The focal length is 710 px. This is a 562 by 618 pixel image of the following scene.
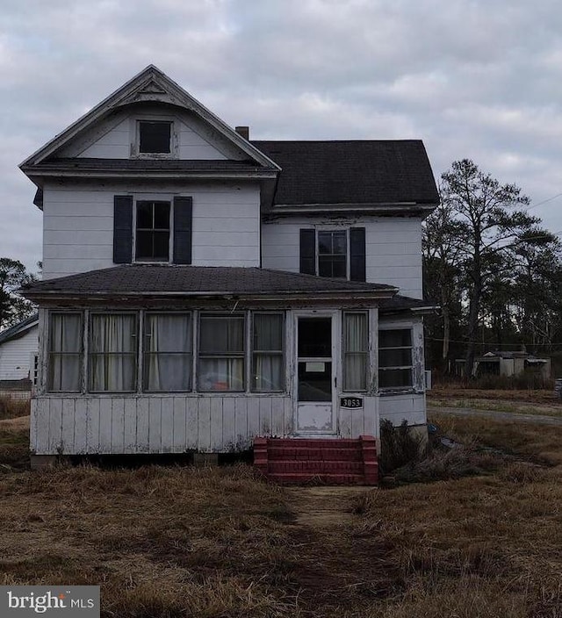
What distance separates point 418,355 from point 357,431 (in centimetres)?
318

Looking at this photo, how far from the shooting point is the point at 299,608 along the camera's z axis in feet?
18.4

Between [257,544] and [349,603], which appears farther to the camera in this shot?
[257,544]

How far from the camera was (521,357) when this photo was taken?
165 ft

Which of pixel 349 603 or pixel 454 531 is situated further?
pixel 454 531

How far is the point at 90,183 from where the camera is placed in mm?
14680

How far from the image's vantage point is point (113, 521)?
8.52m

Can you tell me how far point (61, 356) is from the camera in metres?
12.7

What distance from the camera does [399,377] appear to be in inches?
599

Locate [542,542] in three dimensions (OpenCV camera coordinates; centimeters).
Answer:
(273, 245, 743)

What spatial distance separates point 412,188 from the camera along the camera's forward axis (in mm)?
16906

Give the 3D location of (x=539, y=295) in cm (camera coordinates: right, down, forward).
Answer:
(1678, -88, 4609)

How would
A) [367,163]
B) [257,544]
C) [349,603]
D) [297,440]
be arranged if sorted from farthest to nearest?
[367,163]
[297,440]
[257,544]
[349,603]

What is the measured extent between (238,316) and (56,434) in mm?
3805

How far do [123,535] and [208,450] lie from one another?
4.73 meters

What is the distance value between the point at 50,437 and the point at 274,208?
7.26 m

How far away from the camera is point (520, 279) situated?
46688 millimetres

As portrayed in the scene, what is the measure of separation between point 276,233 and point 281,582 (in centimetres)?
1133

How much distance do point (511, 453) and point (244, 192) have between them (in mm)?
8129

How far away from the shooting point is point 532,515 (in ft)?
28.8

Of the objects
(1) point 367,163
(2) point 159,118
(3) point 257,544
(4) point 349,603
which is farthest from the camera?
(1) point 367,163

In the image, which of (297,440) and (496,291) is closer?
(297,440)

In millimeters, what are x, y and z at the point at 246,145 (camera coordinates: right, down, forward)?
(-710, -3352, 14539)
